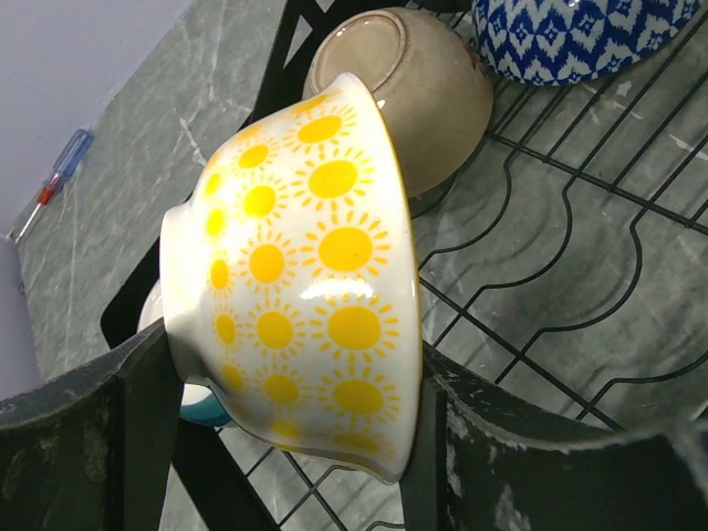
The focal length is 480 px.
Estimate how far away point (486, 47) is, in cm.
27.1
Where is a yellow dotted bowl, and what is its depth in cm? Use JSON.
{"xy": [290, 287], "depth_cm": 9.8}
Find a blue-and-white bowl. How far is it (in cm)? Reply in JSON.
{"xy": [551, 41], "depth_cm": 23.7}
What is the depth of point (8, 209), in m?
0.630
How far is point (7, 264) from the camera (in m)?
0.611
